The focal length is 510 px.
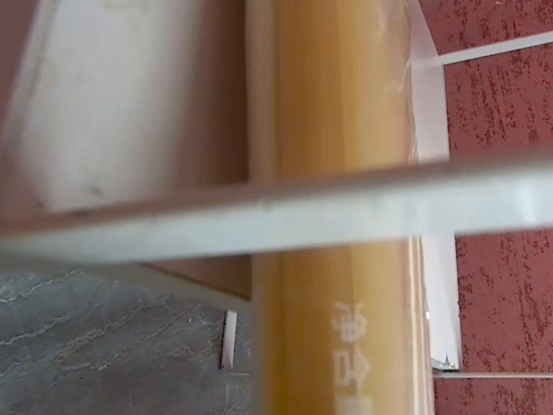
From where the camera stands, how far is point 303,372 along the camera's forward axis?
6.3 cm

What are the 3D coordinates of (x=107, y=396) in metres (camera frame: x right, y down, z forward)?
(-0.084, 0.089, 0.281)

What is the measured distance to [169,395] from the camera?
1.054 ft

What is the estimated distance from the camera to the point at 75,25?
7.0 centimetres

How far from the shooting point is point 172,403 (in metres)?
0.322

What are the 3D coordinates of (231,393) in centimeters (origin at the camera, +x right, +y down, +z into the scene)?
(-2.9, 12.0, 37.4)

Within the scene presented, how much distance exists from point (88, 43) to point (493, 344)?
67.9cm

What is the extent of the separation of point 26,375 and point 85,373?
0.104 feet

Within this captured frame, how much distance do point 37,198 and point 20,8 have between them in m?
0.023

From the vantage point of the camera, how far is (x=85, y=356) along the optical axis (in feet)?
0.891

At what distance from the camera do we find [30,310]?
248 millimetres

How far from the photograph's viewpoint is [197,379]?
34.5 centimetres

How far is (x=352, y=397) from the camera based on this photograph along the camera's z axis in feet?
0.206

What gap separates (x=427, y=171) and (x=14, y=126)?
4.9 centimetres

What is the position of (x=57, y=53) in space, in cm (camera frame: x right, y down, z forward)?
(-2.7, -1.9, 6.7)

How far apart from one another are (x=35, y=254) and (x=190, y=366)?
11.70 inches

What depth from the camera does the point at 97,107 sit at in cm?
7.2
